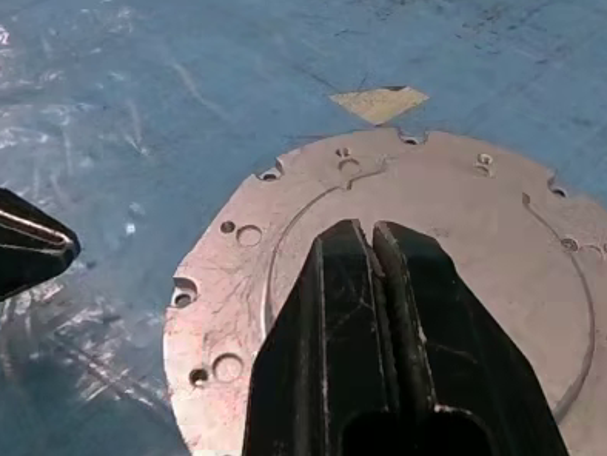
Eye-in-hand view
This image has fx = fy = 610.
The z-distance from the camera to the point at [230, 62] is 10.3 inches.
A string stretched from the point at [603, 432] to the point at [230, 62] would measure 8.2 inches.
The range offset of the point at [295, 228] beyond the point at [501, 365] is 2.7 inches.
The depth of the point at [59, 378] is 6.6 inches.
